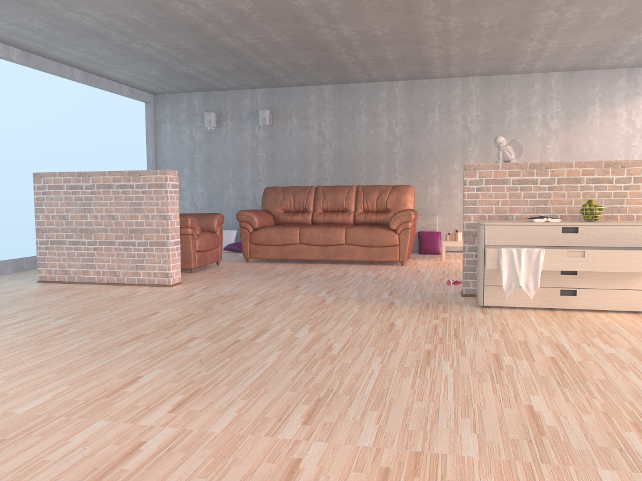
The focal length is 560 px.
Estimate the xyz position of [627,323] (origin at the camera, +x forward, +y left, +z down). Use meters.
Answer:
(3.46, -1.91, 0.52)

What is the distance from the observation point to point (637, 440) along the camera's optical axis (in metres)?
1.80

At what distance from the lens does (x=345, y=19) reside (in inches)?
206

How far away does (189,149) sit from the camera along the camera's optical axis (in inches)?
348

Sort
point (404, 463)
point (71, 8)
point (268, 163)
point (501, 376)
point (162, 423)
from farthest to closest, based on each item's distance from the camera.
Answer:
1. point (268, 163)
2. point (71, 8)
3. point (501, 376)
4. point (162, 423)
5. point (404, 463)

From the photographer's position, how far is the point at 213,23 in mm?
5321

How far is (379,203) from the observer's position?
7.16m

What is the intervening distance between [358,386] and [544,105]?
6.45m

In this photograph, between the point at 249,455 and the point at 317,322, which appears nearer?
the point at 249,455

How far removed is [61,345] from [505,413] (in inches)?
91.4

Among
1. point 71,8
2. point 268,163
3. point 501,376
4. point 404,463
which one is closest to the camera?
point 404,463

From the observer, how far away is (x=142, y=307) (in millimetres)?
4083

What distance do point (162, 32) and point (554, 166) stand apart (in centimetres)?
396

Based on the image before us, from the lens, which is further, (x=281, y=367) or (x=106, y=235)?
(x=106, y=235)

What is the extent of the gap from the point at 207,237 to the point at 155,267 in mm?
1229

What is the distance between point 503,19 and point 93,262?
14.7ft

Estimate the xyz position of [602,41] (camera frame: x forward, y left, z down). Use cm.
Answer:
(604, -306, -216)

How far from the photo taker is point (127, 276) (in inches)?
202

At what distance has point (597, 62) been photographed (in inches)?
276

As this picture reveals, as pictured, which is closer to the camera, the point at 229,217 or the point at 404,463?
the point at 404,463

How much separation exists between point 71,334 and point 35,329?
0.31 meters

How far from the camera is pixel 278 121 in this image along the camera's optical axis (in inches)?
333

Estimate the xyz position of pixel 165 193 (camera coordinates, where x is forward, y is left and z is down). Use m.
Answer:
(4.98, 1.39, -0.42)
